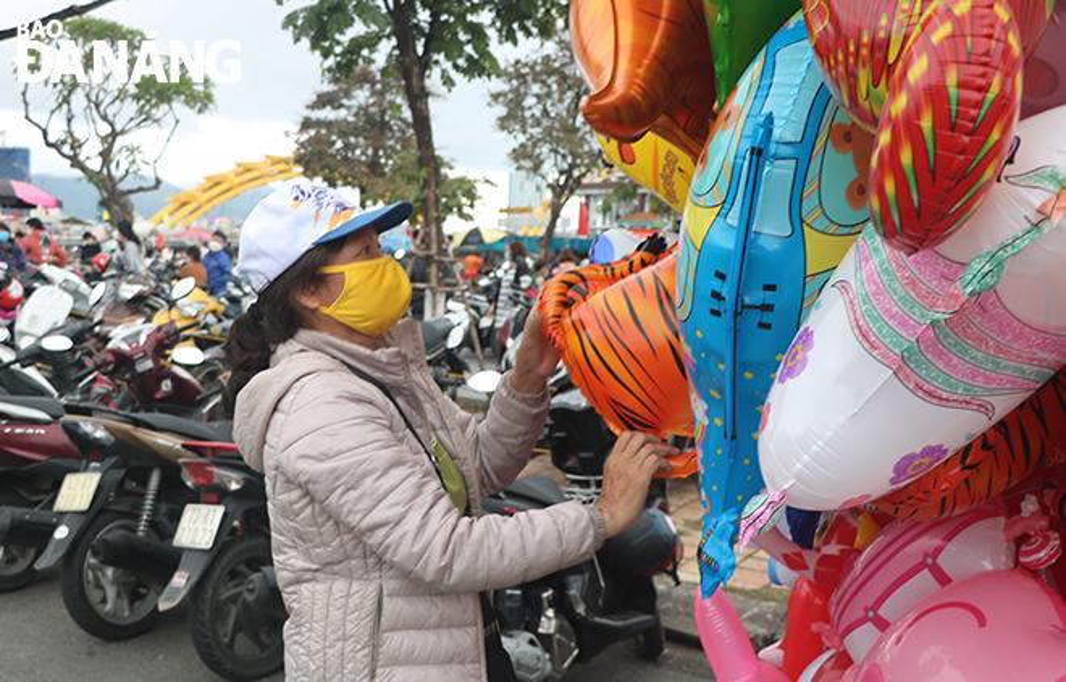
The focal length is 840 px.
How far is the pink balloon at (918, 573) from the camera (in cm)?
121.1
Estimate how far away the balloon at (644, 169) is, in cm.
150.8
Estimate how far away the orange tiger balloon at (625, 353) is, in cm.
136.7
